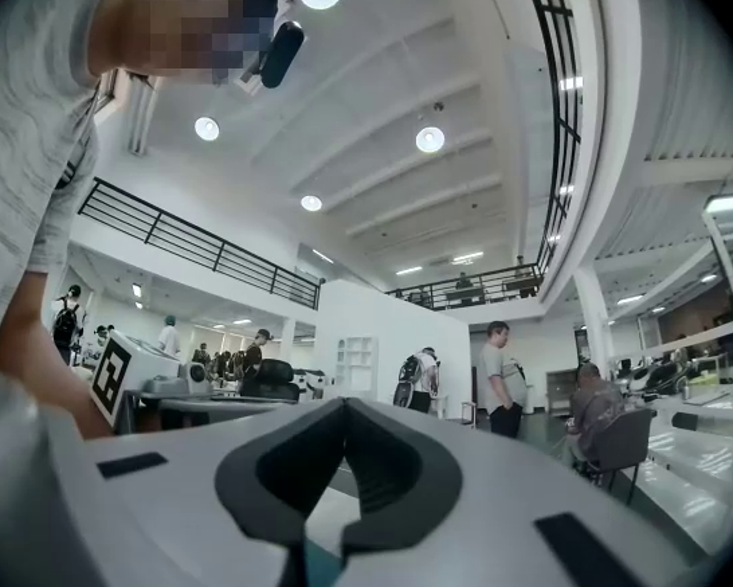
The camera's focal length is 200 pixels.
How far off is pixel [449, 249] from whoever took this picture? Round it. Around 8.1 metres
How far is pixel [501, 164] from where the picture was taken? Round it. Around 4.3 metres
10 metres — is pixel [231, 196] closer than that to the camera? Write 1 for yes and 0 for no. 1
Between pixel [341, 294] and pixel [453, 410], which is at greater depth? Pixel [341, 294]
